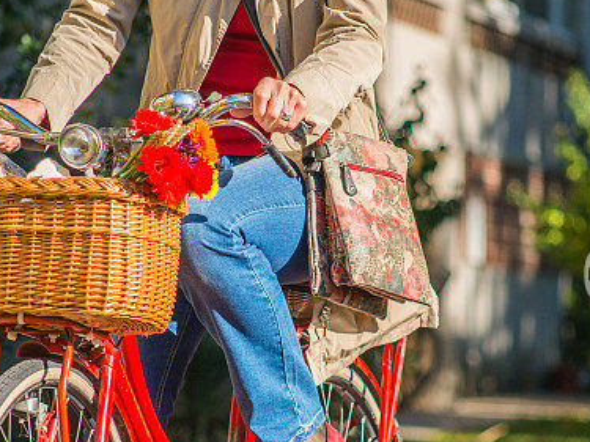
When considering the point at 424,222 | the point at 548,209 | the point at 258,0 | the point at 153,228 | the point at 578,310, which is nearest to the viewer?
the point at 153,228

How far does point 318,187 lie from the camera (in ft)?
25.1

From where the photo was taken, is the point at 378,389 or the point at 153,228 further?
the point at 378,389

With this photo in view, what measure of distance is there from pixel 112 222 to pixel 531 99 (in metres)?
30.5

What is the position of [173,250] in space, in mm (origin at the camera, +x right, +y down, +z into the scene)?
(-242, 60, 6856)

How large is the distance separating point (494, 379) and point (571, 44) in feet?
18.6

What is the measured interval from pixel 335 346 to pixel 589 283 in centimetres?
2275

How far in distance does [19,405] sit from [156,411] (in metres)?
1.35

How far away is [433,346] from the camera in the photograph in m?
31.3

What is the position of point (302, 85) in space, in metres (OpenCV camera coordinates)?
(0.02, -0.29, 7.24)

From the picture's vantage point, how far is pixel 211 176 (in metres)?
6.83

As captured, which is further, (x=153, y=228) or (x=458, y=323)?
(x=458, y=323)

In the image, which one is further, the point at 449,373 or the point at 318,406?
the point at 449,373

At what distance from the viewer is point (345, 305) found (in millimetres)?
7845

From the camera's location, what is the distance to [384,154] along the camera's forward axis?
7960 millimetres

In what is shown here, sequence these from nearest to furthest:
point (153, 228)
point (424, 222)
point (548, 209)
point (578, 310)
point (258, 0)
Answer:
1. point (153, 228)
2. point (258, 0)
3. point (424, 222)
4. point (548, 209)
5. point (578, 310)

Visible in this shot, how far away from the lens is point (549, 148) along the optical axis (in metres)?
37.6

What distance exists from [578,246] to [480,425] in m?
2.06

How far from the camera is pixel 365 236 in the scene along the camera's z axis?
300 inches

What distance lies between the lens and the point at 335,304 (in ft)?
26.2

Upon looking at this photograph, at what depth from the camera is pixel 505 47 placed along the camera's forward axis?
3540cm

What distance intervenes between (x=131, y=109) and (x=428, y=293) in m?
11.3

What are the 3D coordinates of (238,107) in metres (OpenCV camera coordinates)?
(-0.12, -0.24, 7.17)
